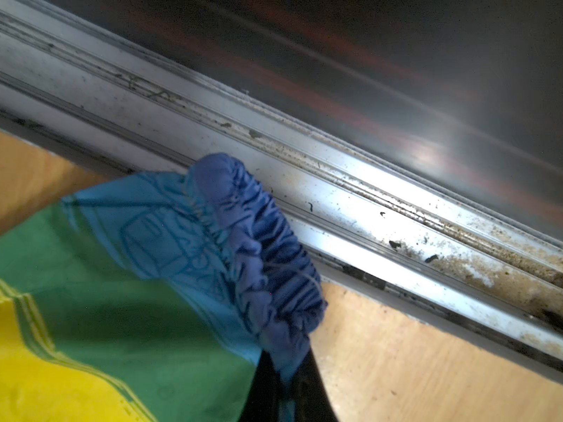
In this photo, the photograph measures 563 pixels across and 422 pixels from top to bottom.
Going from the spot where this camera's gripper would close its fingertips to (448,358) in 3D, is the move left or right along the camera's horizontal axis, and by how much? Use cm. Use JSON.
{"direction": "right", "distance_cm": 7.1}

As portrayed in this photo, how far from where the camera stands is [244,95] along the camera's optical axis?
0.433 feet

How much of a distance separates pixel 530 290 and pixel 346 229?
115 millimetres

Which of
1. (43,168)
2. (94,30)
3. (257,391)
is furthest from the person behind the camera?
(94,30)

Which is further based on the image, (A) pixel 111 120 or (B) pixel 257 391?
(A) pixel 111 120

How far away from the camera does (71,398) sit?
0.105m

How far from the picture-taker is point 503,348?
105mm

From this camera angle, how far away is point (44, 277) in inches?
3.65

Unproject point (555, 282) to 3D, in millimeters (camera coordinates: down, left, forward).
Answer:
(39, -162, 144)

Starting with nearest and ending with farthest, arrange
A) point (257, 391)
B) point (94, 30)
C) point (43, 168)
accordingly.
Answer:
point (257, 391) → point (43, 168) → point (94, 30)

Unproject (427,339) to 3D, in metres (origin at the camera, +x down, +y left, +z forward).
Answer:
(0.049, -0.060, 0.099)

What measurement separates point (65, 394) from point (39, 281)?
0.053 m

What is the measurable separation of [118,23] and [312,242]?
5.92 inches

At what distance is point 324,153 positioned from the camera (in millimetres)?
136

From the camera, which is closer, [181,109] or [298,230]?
[298,230]

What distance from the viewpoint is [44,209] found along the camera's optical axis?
0.092m

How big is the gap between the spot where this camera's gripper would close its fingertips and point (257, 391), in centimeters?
2.8

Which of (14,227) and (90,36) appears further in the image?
(90,36)

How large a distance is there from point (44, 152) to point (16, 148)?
0.038ft

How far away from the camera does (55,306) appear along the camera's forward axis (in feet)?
0.311

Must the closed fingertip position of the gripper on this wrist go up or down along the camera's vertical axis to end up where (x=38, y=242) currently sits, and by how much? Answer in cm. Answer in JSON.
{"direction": "up", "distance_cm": 3.8}

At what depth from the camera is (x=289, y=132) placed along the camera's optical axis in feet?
0.441

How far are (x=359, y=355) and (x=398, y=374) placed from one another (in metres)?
0.018

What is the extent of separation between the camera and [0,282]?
0.091 m

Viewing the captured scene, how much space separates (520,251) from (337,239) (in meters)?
0.119

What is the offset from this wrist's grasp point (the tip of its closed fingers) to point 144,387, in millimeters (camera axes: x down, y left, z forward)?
(19, 56, 3)

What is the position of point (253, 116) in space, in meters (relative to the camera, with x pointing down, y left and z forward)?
(-0.050, 0.016, 0.134)
